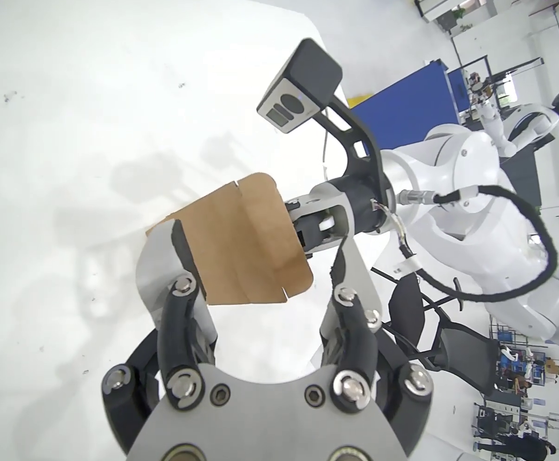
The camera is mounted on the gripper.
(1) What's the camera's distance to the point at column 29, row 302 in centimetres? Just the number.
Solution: 15.7
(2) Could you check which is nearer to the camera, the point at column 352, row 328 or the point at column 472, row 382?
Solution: point at column 352, row 328
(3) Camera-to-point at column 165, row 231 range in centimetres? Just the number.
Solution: 9.2
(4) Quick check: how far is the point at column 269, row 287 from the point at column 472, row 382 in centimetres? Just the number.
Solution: 158.3
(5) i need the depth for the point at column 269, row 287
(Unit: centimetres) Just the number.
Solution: 13.9
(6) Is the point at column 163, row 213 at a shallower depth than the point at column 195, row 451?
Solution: No.
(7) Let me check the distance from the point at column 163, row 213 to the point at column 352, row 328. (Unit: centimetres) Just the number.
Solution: 23.7
